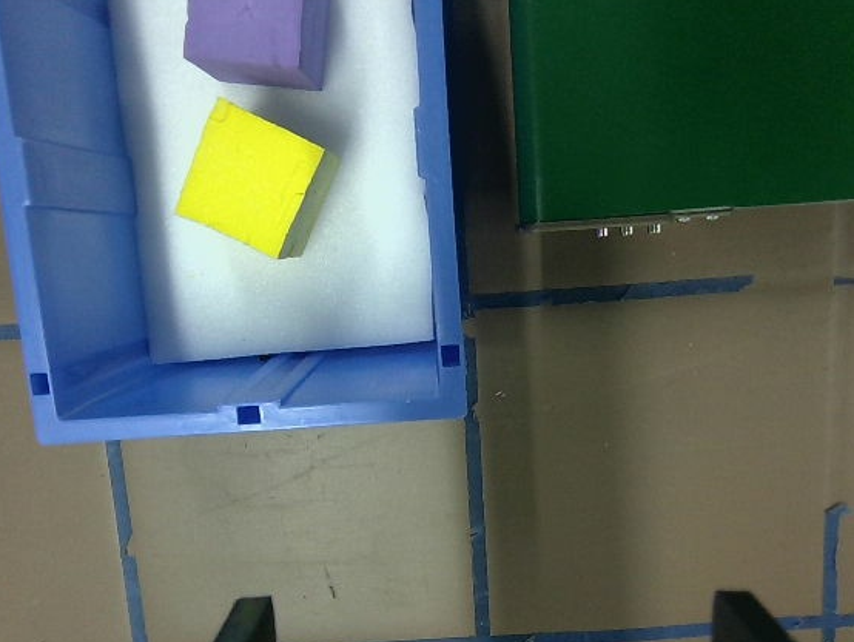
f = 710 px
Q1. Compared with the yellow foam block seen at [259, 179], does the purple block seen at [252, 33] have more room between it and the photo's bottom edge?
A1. yes

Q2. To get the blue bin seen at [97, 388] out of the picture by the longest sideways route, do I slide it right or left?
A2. right

